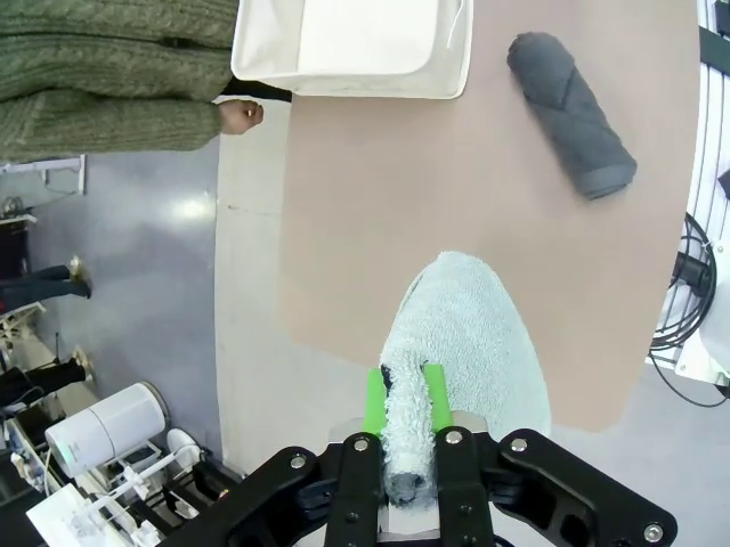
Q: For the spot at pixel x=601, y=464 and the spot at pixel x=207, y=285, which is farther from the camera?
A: The spot at pixel x=207, y=285.
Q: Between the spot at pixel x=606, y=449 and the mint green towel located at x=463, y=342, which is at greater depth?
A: The spot at pixel x=606, y=449.
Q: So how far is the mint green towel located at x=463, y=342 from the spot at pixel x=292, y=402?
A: About 1.93 m.
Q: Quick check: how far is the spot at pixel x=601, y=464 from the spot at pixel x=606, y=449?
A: About 0.07 m.
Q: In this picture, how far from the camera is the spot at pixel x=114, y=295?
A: About 2.63 m.
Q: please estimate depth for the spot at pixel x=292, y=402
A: About 1.98 m.
